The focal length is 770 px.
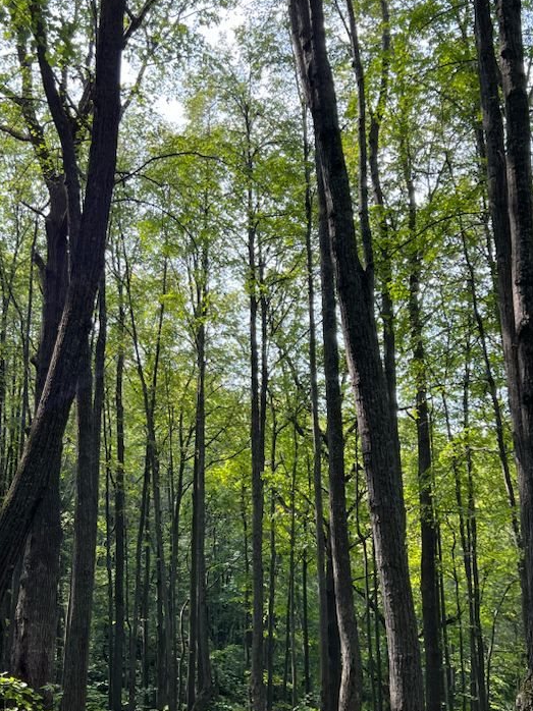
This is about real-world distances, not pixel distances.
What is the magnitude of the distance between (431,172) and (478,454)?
616cm

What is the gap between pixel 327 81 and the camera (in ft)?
23.6

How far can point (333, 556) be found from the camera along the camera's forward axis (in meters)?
9.95

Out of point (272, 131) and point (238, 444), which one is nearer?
point (272, 131)

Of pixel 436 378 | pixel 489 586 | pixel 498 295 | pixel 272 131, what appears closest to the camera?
pixel 498 295

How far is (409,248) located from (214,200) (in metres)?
7.41

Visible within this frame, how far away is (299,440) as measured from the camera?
2340cm

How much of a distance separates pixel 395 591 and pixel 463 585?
82.7 feet

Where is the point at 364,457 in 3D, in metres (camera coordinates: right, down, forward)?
(0.80, 0.86, 6.63)

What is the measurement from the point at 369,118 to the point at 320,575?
371 inches

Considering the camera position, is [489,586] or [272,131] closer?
[272,131]

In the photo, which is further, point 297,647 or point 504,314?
point 297,647

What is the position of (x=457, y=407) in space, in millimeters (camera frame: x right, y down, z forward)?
(4724, 1311, 20091)

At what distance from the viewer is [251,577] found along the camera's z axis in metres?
26.7

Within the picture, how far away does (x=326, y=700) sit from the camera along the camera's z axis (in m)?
14.9

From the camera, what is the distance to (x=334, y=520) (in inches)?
394

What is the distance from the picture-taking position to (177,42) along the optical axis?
1093 cm

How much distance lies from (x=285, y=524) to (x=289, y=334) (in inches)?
268

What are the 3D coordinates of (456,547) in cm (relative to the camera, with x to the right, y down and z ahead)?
(647, 664, 2776)

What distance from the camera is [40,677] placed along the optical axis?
1021cm

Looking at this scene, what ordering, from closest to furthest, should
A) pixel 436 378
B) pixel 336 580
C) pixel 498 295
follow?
1. pixel 498 295
2. pixel 336 580
3. pixel 436 378

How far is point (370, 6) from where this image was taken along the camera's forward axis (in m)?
13.5

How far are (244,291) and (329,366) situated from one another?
25.5ft
